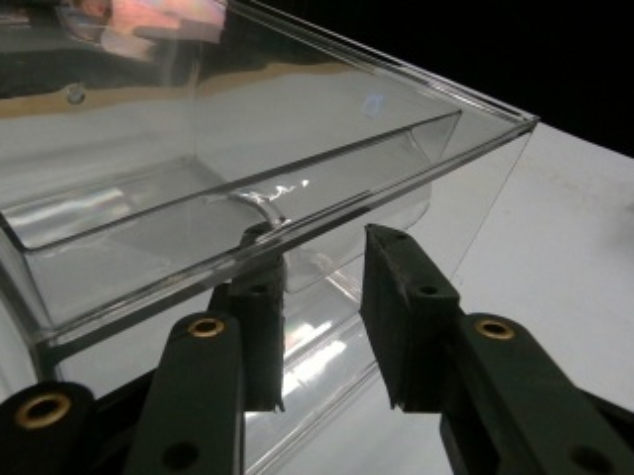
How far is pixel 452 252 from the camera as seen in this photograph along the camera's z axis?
178 mm

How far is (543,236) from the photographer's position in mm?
317

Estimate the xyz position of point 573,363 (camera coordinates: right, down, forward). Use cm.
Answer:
(12.8, 6.3, 22.5)

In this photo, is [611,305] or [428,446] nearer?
[428,446]

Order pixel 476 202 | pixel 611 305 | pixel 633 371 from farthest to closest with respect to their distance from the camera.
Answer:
pixel 611 305
pixel 633 371
pixel 476 202

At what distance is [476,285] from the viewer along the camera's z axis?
256 millimetres

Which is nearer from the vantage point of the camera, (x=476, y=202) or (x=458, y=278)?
(x=476, y=202)

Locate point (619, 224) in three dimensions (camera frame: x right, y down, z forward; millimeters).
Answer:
(237, -10, 357)

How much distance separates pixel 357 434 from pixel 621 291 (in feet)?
0.698

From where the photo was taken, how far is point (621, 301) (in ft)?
0.906

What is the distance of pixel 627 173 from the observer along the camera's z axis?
0.451 meters

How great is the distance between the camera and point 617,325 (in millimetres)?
257

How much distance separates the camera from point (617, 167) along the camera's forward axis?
45.9 cm

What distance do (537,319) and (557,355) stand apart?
0.077ft

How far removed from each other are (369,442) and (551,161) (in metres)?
0.372

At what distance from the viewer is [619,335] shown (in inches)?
9.83

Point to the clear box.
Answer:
(159, 198)

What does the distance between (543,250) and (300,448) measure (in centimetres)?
22.5
